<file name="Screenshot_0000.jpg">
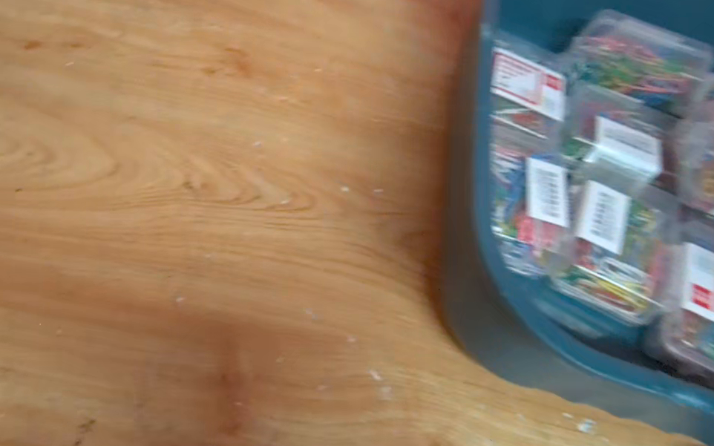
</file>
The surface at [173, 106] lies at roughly 26.2 cm from the camera.
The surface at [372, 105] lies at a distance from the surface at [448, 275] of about 11.6 cm.
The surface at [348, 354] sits 22.4 cm from the camera.
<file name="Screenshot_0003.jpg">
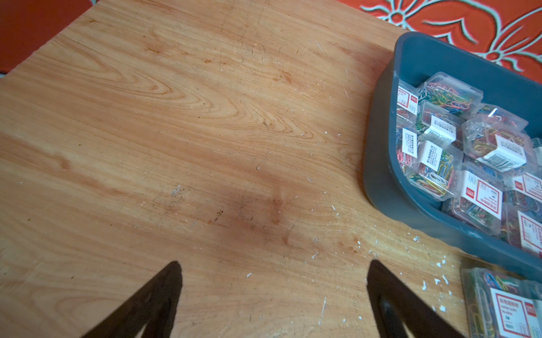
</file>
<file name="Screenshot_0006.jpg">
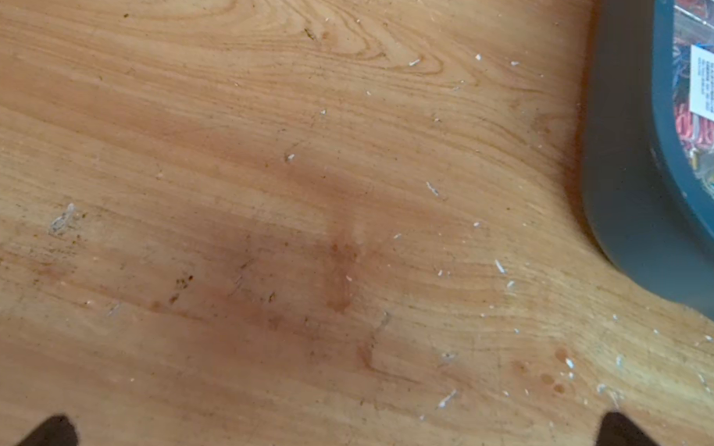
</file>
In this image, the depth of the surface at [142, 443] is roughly 17.5 cm.
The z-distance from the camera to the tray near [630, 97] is 18.6 cm.
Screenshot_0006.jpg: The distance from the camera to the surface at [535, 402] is 20.7 cm.
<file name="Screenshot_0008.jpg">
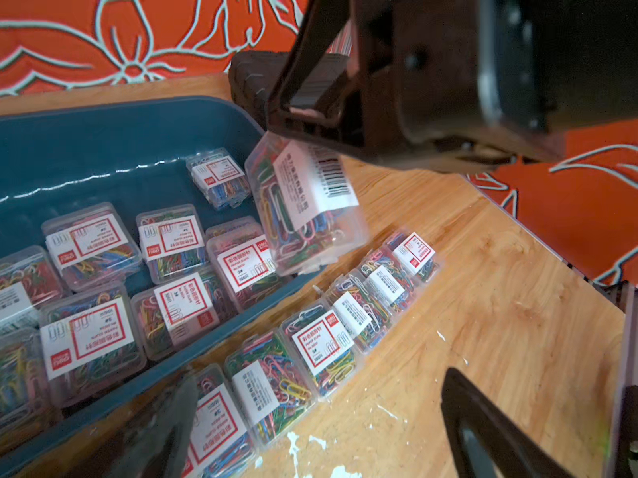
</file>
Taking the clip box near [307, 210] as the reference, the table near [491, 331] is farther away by 17.5 cm.
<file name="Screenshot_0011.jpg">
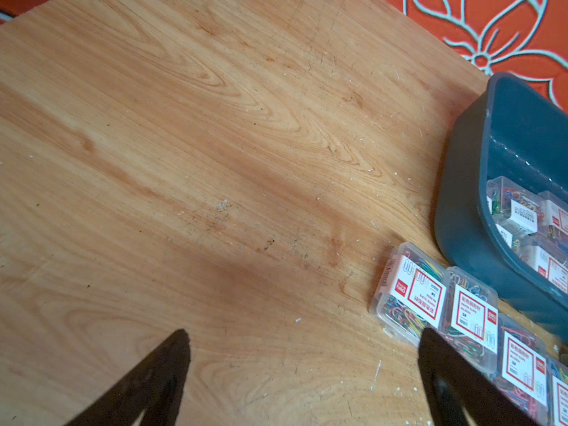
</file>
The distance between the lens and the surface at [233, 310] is 17.7 cm.
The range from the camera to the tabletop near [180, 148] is 20.9 cm.
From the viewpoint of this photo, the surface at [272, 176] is 22.1 cm away.
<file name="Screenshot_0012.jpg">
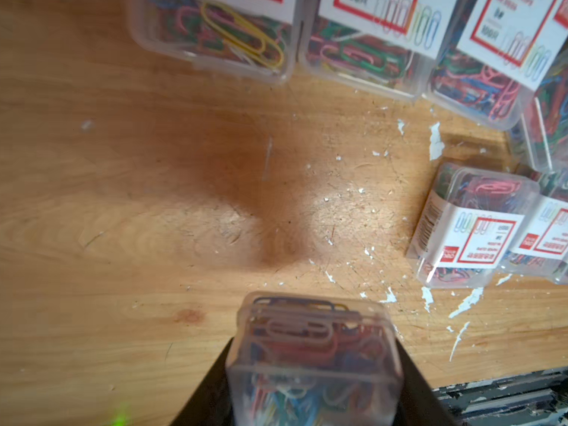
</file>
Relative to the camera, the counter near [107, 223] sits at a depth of 13.3 cm.
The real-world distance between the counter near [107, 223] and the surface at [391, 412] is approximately 13.9 cm.
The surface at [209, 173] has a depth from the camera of 12.6 cm.
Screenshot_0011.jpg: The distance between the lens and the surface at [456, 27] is 38.9 cm.
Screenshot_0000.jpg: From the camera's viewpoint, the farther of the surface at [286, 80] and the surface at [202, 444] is the surface at [286, 80].
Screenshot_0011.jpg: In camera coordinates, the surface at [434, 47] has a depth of 37.5 cm.
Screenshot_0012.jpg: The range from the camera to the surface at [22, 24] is 9.7 cm.
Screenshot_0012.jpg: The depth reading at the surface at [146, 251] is 14.2 cm.
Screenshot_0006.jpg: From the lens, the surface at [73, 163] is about 19.2 cm away.
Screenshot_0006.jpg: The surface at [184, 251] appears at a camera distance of 19.3 cm.
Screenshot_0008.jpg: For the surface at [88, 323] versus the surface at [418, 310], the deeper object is the surface at [418, 310].
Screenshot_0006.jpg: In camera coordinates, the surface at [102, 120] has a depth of 19.8 cm.
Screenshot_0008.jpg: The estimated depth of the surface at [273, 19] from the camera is 48.9 cm.
